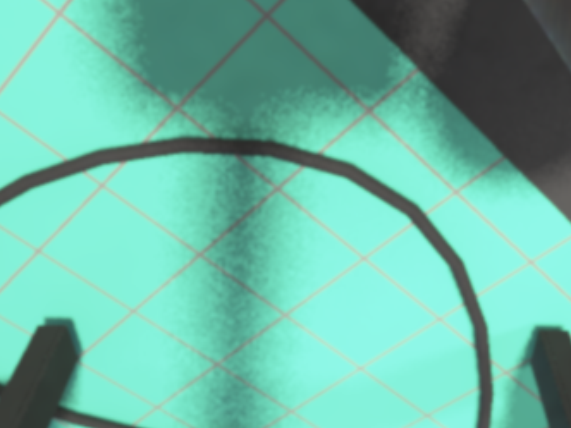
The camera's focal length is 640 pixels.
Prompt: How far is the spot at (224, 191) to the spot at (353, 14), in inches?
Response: 1.7 inches

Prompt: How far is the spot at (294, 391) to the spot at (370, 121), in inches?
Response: 3.1 inches

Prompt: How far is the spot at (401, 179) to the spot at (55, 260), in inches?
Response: 3.0 inches

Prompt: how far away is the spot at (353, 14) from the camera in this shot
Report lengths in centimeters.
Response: 10.3 centimeters

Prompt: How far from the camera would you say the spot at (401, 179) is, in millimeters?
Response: 121 millimeters

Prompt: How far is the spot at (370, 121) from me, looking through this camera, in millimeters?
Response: 114 millimeters

